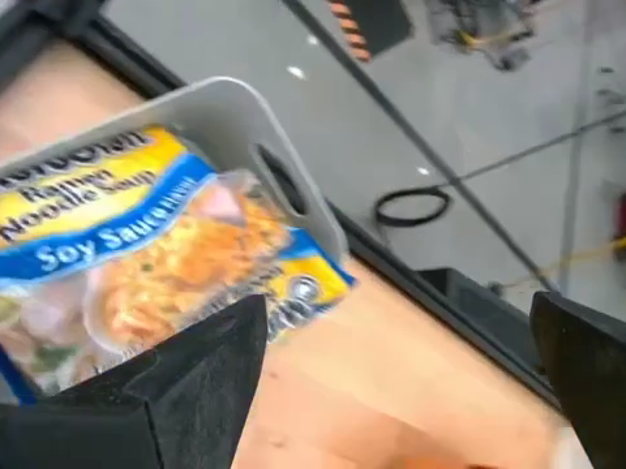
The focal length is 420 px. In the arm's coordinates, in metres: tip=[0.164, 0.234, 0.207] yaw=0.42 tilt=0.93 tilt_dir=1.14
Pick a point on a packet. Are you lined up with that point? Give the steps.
Packet: pixel (181, 239)
Spot straight below the gripper: (138, 320)
Gap right in the image ≈ 0.002 m
Gap up in the image ≈ 0.043 m
Image right, in the arm's axes = (cos(yaw), sin(yaw)) = (cos(0.42), sin(0.42)) = (0.913, 0.408)
Image up, in the arm's axes = (-sin(yaw), cos(yaw)) = (-0.408, 0.913)
Move = gap right · image right + gap up · image up = 0.002 · (0.913, 0.408) + 0.043 · (-0.408, 0.913) = (-0.016, 0.040) m
Goal = tip + move = (0.164, 0.234) + (-0.016, 0.040) = (0.148, 0.274) m
Distance to move = √((-0.016)² + 0.040²) = 0.043 m
Lined up (within 0.02 m)? 0.043 ≥ 0.02, so no
